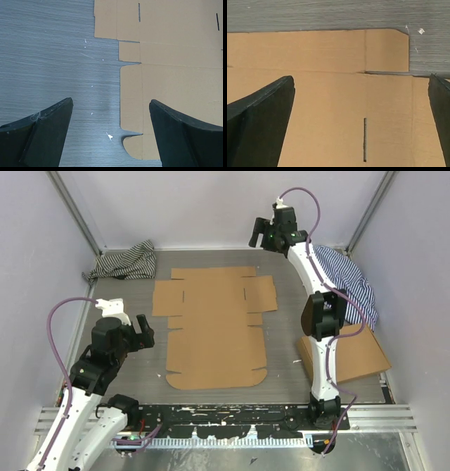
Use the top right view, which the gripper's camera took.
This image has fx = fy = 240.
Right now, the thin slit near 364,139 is 0.209 m from the gripper tips.
